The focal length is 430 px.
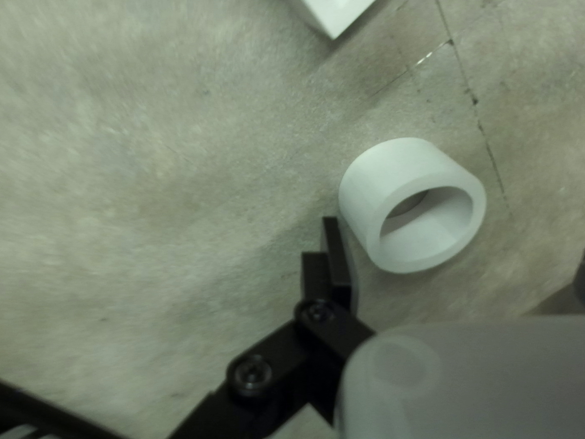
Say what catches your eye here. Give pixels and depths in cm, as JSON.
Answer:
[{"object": "hollow white cylinder", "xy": [375, 188], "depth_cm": 21.2}]

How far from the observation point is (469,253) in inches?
11.96

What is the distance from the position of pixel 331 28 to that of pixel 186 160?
0.306ft

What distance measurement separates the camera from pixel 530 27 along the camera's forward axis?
22.2 cm

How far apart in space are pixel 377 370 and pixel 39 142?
0.177m

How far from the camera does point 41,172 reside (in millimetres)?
193

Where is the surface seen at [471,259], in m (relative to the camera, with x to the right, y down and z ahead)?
(0.126, 0.028, 0.308)

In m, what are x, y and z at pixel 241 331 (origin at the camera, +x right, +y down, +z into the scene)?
(-0.033, 0.073, 0.282)

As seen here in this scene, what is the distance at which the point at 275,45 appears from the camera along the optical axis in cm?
19.2

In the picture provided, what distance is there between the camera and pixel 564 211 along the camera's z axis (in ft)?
1.010

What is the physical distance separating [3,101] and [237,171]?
10.3 cm

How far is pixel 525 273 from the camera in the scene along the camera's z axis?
1.097ft

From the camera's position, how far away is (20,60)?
168 mm

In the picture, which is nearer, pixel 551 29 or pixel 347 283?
pixel 347 283

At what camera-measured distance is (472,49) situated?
22.0 centimetres

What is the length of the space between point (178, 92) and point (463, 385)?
6.54 inches

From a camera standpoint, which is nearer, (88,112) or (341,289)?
(341,289)

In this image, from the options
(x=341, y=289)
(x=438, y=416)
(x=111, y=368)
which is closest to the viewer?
(x=438, y=416)
